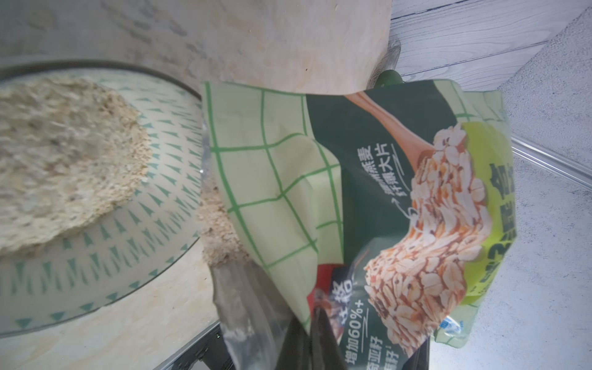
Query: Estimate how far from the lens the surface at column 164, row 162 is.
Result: 13.5cm
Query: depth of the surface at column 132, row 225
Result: 13.9cm
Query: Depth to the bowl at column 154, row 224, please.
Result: 14.4cm
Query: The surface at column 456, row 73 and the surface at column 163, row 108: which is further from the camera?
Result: the surface at column 456, row 73
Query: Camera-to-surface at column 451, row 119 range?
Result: 10.9cm
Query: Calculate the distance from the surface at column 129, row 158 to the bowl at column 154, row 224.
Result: 4.8cm
